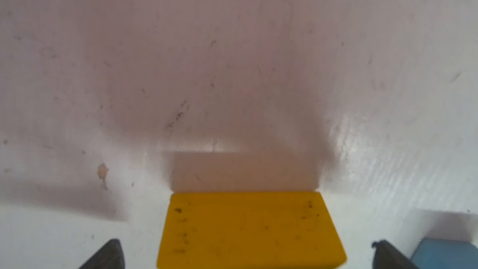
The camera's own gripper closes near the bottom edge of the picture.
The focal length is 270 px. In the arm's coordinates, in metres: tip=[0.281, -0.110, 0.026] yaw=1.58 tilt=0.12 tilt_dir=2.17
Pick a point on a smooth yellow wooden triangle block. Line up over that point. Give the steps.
Smooth yellow wooden triangle block: pixel (245, 233)
Where the gripper would land: (244, 254)
Gap right in the picture: about 0.000 m
Gap up in the picture: about 0.012 m
Picture right, in the arm's axes = (cos(yaw), sin(yaw)) = (cos(1.58), sin(1.58)) = (-0.009, 1.000)
Picture up, in the arm's axes = (-sin(yaw), cos(yaw)) = (-1.000, -0.009)
Move = gap right * picture right + gap up * picture up = 0.000 * (-0.009, 1.000) + 0.012 * (-1.000, -0.009) = (-0.012, 0.000) m
New position = tip + move = (0.281, -0.110) + (-0.012, 0.000) = (0.269, -0.110) m
Distance to move = sqrt((-0.012)^2 + 0.000^2) = 0.012 m
Lined up already (within 0.02 m)? 0.012 < 0.02, so yes
